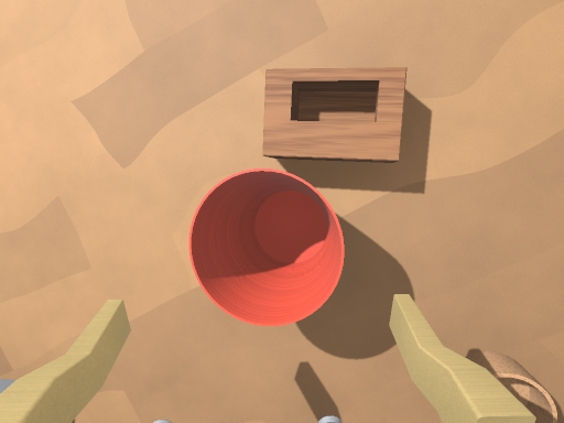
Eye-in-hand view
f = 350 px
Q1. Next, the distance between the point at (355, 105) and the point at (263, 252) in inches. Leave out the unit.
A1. 3.9

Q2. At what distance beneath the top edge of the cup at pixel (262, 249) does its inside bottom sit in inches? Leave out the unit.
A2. 2.5

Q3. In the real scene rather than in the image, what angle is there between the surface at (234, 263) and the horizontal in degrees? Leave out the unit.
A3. 80

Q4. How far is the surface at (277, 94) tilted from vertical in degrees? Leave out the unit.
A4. 90

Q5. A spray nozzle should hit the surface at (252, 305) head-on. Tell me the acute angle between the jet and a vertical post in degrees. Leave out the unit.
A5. 81

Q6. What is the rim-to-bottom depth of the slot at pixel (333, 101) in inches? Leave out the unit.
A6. 0.9

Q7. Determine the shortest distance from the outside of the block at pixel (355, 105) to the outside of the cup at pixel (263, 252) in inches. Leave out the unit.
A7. 0.5

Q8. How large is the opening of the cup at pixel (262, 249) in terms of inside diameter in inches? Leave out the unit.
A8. 2.6

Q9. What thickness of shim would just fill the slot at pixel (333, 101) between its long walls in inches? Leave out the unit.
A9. 0.8

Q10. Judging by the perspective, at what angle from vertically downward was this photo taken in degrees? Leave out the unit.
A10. 13

